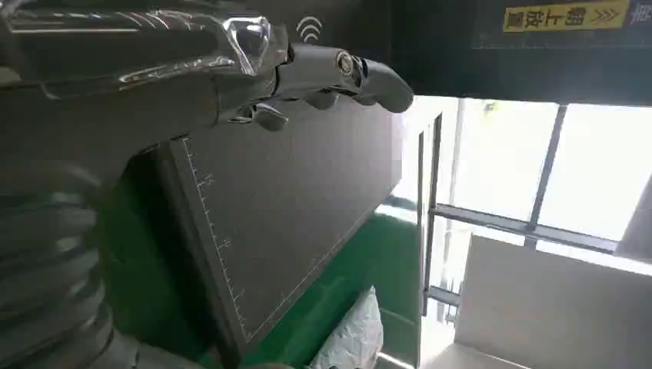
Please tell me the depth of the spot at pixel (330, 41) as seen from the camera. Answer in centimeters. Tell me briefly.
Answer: Looking through the camera, the spot at pixel (330, 41) is about 31.9cm away.
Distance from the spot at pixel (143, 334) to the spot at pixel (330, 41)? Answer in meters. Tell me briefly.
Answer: The estimated distance from the spot at pixel (143, 334) to the spot at pixel (330, 41) is 0.290m.
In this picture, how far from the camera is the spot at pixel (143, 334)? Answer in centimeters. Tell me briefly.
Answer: The estimated depth of the spot at pixel (143, 334) from the camera is 23.5cm.
